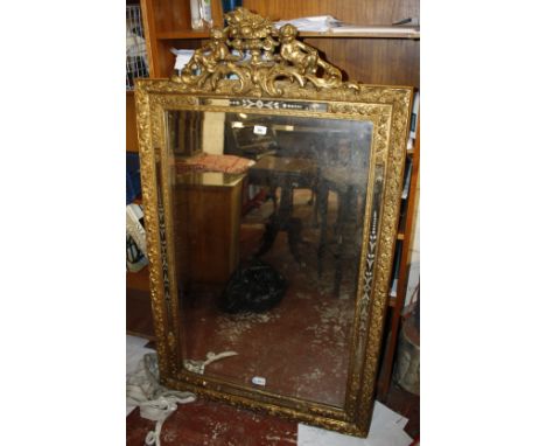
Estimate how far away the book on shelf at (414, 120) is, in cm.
129.5
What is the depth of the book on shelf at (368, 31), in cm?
114.8
